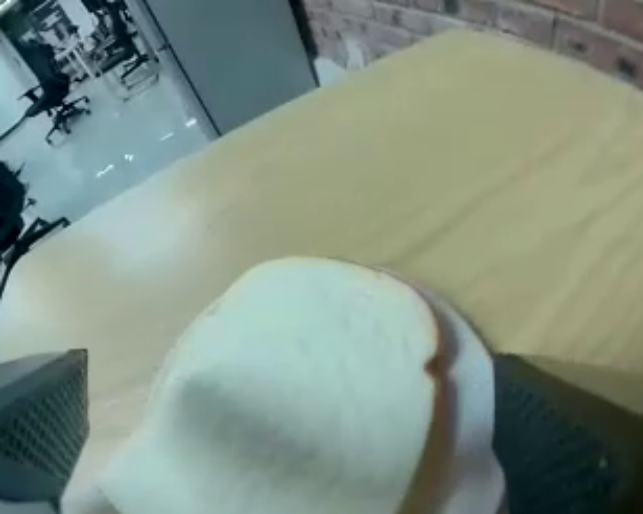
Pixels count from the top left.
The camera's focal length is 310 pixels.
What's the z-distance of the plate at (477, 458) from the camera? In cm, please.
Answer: Its depth is about 10.9 cm.
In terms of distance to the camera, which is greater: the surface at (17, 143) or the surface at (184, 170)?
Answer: The surface at (17, 143) is the farther one.
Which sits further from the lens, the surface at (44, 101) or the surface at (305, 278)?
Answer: The more distant is the surface at (44, 101).
